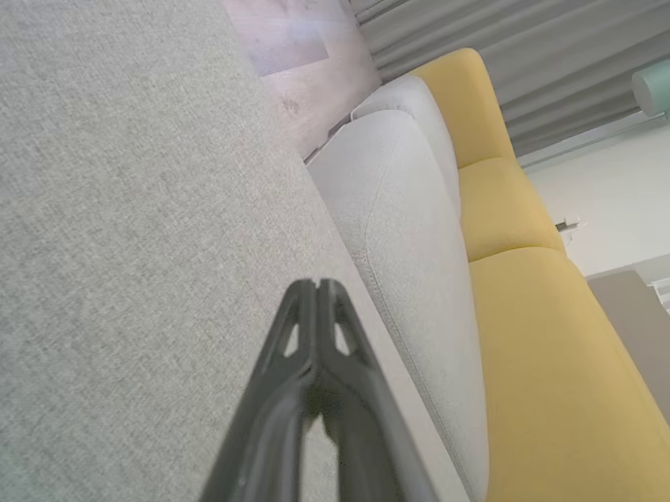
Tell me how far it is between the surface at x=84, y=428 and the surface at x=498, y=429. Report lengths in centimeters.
100.1 cm.
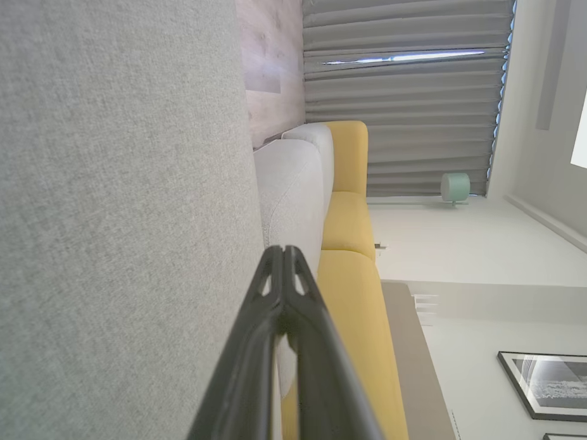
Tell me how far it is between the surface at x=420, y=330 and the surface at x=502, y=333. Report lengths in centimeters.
69.3 cm.
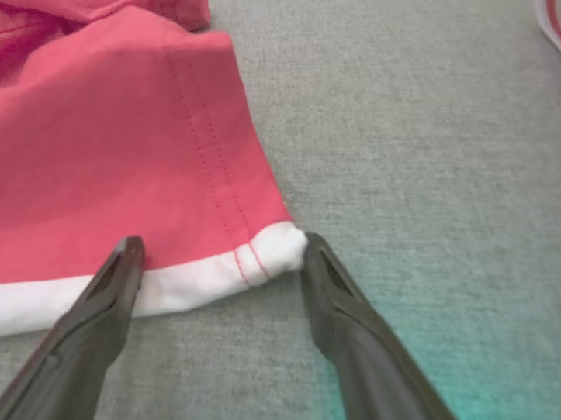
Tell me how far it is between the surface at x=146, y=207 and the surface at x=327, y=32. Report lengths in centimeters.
12.8 cm.
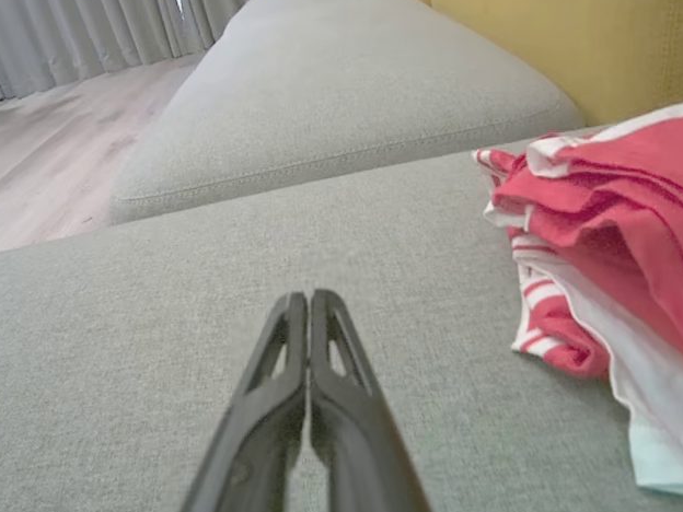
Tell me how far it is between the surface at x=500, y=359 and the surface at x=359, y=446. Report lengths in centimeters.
16.0 cm.
